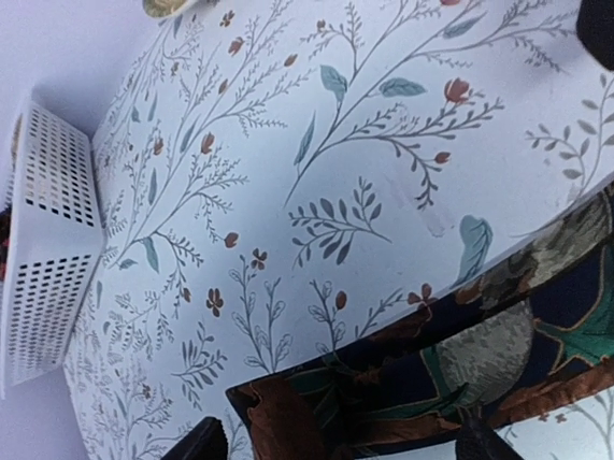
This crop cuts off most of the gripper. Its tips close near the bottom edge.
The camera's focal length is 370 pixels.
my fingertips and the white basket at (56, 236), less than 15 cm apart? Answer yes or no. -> No.
